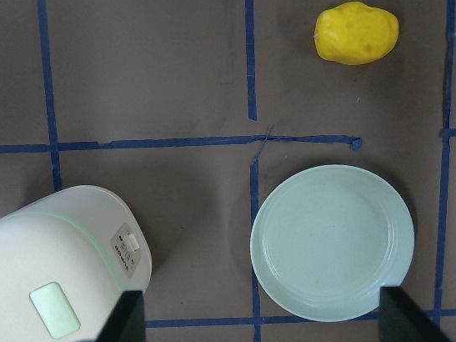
What is the depth value of the small switch at (132, 244), in inches? No need to be exact. Return JSON.
Answer:
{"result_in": 16}
Follow the gripper's pointing line: does it get within 2 inches of the small switch at (132, 244)? Return JSON.
Answer:
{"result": false}
